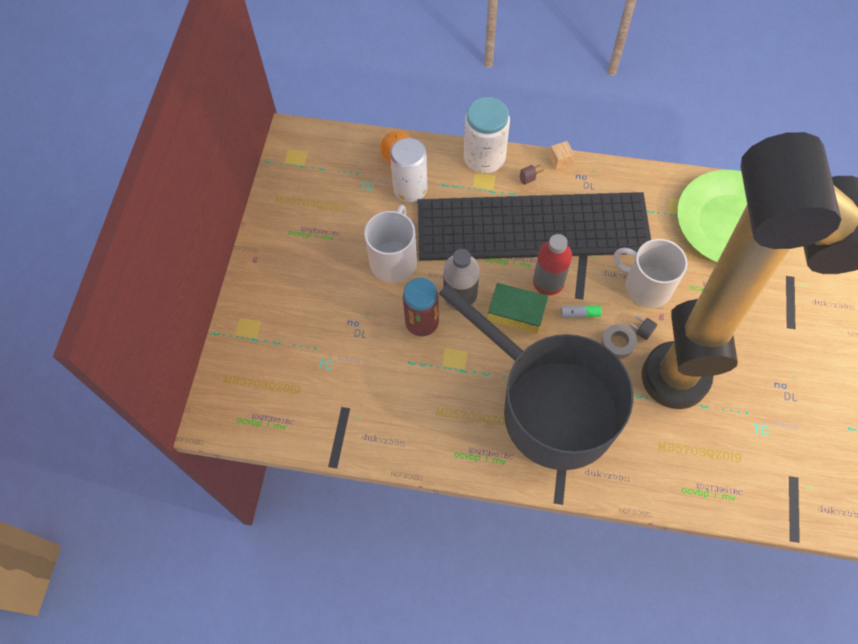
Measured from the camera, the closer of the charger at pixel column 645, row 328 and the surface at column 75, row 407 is the charger at pixel column 645, row 328.
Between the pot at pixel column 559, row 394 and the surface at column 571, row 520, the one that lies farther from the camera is the surface at column 571, row 520.
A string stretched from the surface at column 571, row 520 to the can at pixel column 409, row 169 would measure 3 feet.
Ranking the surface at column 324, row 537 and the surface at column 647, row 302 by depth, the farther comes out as the surface at column 324, row 537.
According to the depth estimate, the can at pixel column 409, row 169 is 5 feet from the camera.
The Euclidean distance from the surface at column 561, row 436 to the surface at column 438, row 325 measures 1 foot.
